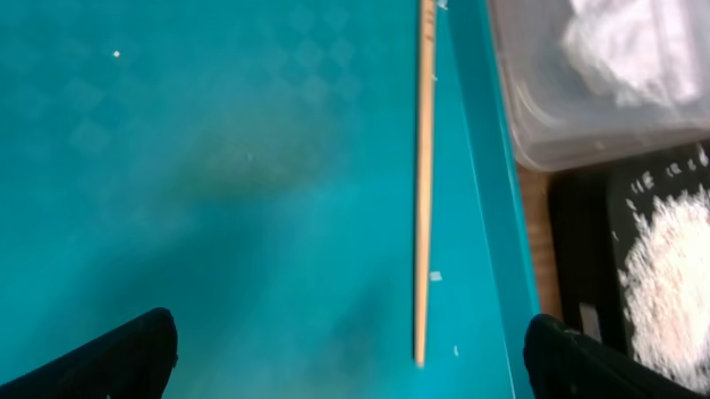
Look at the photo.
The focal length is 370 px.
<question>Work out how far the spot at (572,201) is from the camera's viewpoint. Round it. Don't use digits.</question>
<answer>twenty-one centimetres</answer>
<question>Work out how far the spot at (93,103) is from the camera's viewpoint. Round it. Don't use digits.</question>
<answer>fifteen centimetres</answer>
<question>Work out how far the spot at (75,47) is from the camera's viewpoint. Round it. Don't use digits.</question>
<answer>fifteen centimetres</answer>
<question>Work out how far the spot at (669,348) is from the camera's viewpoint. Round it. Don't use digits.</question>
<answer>twenty-five centimetres</answer>
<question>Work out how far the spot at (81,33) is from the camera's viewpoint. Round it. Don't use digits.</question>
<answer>fifteen centimetres</answer>
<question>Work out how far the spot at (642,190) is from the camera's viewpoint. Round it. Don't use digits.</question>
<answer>twenty-five centimetres</answer>
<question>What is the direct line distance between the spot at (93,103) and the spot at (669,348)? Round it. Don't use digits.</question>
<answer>thirty-seven centimetres</answer>
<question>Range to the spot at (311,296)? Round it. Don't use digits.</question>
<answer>seventeen centimetres</answer>
